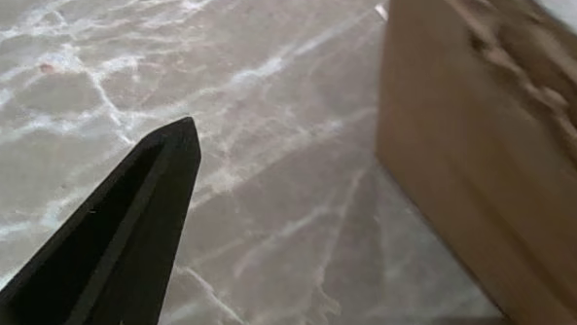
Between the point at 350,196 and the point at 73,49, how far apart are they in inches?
4.06

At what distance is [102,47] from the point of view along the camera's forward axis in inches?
8.50

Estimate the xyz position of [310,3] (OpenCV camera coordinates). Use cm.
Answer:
(0.8, -5.3, 21.4)

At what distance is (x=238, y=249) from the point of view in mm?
183

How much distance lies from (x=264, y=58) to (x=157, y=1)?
1.71 inches

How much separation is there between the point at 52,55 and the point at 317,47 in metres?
0.085

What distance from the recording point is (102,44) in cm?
21.7

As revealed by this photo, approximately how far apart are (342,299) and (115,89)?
0.097 m

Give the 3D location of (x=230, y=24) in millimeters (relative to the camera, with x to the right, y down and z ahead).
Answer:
(-18, -45, 214)

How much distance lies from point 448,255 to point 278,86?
7.4 cm

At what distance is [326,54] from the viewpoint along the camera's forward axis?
20.5cm

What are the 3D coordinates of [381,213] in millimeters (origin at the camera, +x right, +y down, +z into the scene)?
(27, 15, 182)

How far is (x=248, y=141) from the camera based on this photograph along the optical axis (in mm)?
196

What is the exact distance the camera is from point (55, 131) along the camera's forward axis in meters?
0.205

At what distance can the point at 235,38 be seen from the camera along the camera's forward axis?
211 millimetres

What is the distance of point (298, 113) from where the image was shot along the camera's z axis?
0.198 m

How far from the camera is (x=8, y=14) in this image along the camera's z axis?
0.740 ft

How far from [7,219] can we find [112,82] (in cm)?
5.1
